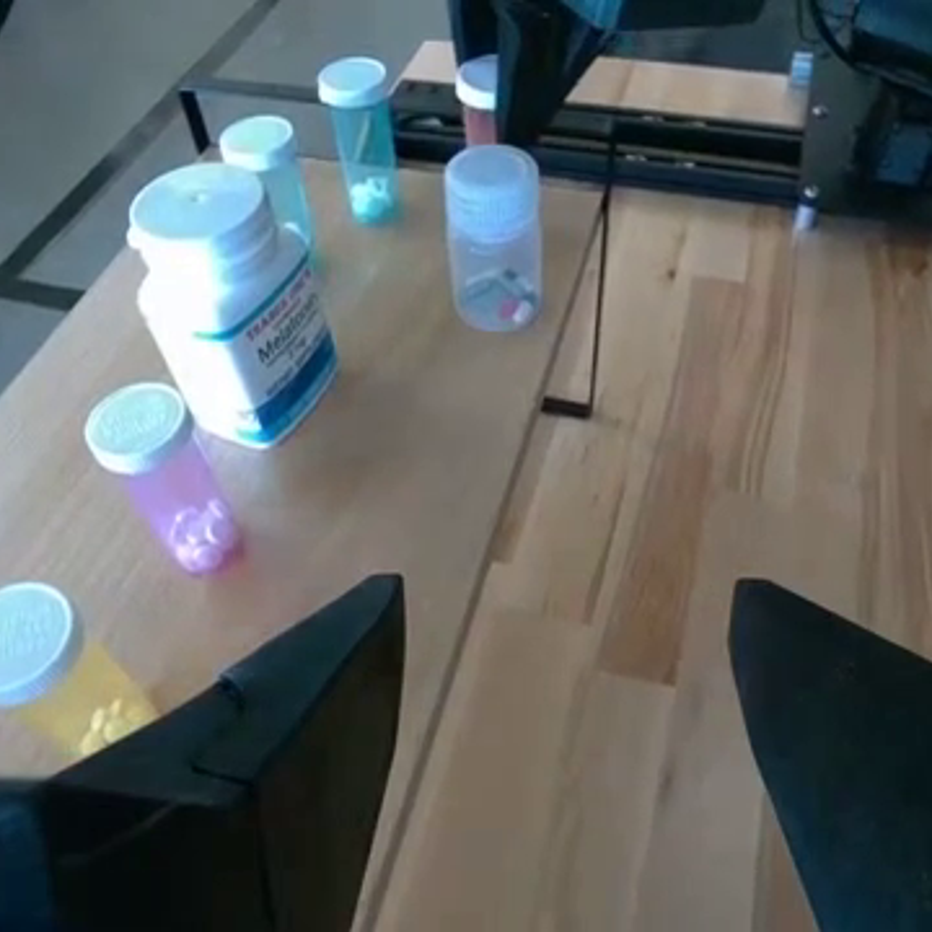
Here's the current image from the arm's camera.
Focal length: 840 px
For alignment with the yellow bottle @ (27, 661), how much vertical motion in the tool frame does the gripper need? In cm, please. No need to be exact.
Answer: down by 4
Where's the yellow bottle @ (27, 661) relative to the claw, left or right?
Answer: left
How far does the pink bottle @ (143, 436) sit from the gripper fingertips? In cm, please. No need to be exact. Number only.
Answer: 15
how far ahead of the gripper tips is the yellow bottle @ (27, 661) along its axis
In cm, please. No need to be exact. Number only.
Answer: 6
